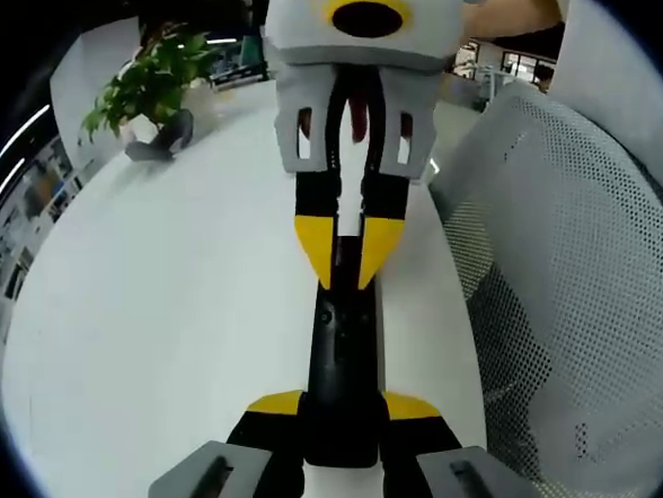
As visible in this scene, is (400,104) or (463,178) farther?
(463,178)

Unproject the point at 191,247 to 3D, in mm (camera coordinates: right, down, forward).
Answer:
(-139, -4, 207)

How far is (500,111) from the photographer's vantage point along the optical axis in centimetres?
16.0

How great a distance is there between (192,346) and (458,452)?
17.0cm

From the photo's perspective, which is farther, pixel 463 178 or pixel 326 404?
pixel 463 178

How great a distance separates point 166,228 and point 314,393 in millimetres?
248

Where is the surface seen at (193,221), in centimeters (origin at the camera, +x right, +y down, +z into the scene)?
(-15.4, -3.4, 23.5)

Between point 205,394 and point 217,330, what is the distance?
47mm

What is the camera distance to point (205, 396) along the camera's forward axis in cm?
11.7

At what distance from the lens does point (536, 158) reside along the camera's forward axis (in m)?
0.136

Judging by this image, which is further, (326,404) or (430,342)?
(430,342)

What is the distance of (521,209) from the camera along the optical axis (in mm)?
159

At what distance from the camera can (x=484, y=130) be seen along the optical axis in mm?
184

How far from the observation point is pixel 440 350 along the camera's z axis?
0.130 metres

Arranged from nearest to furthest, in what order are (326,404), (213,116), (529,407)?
(326,404) < (529,407) < (213,116)

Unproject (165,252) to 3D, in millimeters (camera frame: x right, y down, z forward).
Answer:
(-175, -1, 208)

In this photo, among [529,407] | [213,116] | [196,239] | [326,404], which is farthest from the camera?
[213,116]

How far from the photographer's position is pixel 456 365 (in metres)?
0.122

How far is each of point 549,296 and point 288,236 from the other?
231mm

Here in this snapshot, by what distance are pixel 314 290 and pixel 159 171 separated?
16.94 inches

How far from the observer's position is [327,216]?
0.126 metres

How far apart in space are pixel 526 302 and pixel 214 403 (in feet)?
0.837

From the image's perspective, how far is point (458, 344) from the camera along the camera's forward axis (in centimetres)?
13.0
